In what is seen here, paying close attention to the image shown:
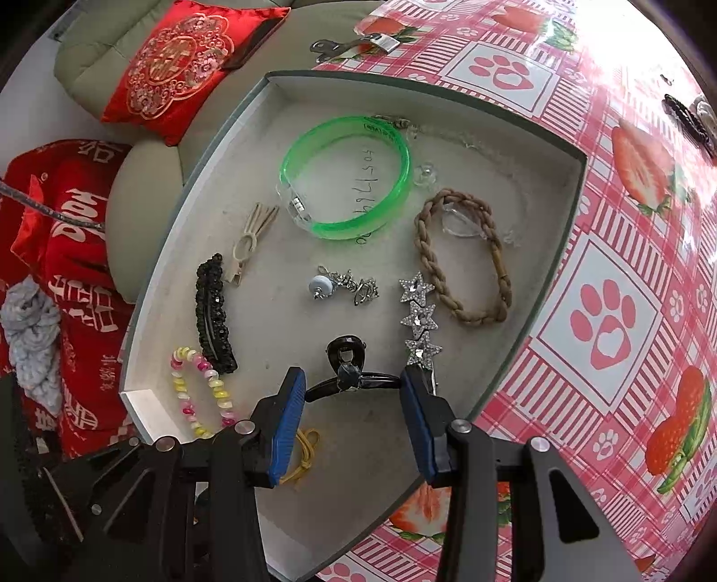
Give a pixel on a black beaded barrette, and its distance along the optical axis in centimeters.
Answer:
[213,314], 15.8 centimeters

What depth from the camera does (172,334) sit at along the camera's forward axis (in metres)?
0.186

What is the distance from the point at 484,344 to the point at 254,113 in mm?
207

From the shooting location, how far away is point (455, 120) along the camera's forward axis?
0.111 metres

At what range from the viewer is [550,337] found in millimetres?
106

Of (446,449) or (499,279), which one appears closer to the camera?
(446,449)

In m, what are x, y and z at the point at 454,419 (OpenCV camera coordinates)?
(0.033, 0.036, 0.078)

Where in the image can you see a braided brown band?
(462,255)

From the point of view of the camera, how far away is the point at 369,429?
0.128 meters

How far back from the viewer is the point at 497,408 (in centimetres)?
11.2

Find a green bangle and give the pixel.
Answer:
(345, 188)

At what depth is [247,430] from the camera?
0.074 meters

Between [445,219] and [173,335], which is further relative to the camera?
[173,335]

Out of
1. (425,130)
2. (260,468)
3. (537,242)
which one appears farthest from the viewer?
(425,130)

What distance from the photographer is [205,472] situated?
0.200ft

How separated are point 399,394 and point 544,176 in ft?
0.429

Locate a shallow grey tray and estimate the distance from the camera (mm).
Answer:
[188,233], 171 mm

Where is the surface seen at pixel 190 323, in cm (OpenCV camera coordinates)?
(-11.8, 1.3, 17.7)

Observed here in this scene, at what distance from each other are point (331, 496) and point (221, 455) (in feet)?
0.343

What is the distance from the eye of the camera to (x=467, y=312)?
114mm

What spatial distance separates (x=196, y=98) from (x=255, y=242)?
1.684 feet

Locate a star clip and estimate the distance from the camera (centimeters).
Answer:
(419, 314), 12.2 centimeters
